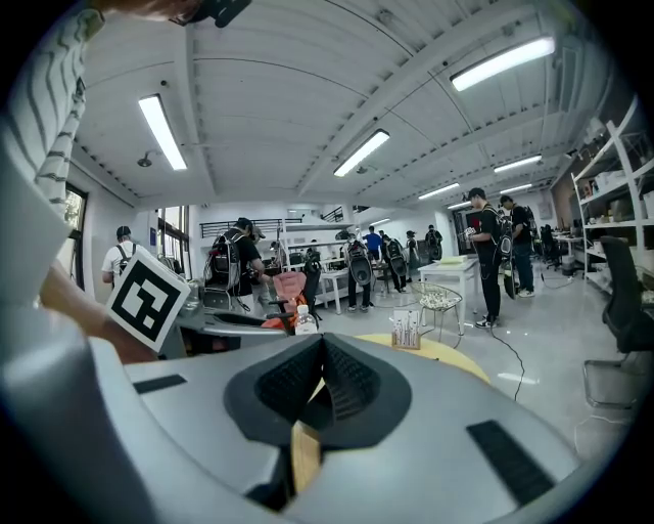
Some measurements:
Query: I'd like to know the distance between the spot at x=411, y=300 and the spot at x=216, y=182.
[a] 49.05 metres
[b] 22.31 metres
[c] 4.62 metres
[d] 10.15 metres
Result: c
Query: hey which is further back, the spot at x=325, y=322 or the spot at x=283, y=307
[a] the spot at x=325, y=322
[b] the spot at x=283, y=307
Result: a
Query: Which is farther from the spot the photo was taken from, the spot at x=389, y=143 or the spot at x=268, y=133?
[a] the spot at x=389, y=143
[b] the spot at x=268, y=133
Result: a
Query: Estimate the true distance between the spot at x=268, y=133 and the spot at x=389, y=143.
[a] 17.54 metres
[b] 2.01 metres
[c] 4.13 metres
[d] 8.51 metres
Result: b
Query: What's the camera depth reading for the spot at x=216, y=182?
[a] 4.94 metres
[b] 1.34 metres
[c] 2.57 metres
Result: c
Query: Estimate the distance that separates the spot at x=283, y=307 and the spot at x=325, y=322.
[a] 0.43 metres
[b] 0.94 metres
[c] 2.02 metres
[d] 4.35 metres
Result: b
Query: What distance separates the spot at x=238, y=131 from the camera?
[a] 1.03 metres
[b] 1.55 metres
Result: b
